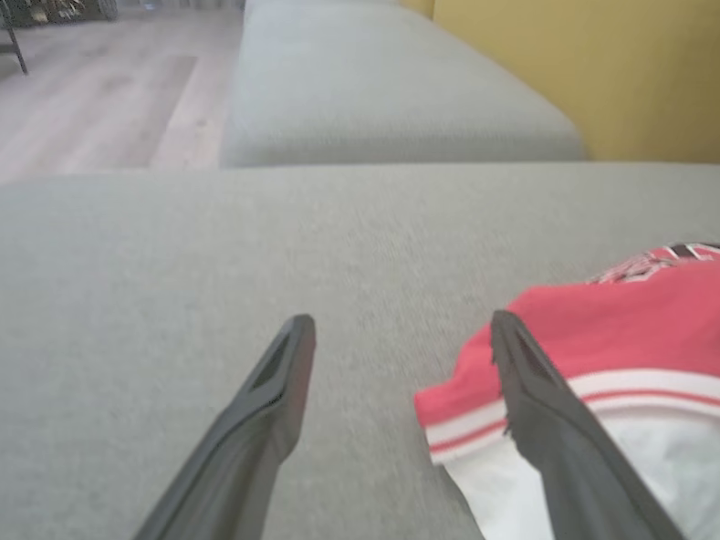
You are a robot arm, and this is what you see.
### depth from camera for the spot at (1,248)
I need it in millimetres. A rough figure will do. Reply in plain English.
From the lens, the spot at (1,248) is about 331 mm away.

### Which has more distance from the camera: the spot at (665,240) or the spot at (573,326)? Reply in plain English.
From the camera's viewpoint, the farther of the spot at (573,326) and the spot at (665,240) is the spot at (665,240).

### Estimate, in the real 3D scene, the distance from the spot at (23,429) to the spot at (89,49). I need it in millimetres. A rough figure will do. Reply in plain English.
Between the spot at (23,429) and the spot at (89,49), the distance is 2603 mm.

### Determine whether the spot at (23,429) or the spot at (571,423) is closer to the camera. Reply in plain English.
Depth-wise, of the spot at (23,429) and the spot at (571,423), the nearer is the spot at (571,423).

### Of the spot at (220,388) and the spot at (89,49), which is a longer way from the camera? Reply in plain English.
Out of the spot at (220,388) and the spot at (89,49), the one further from the camera is the spot at (89,49).

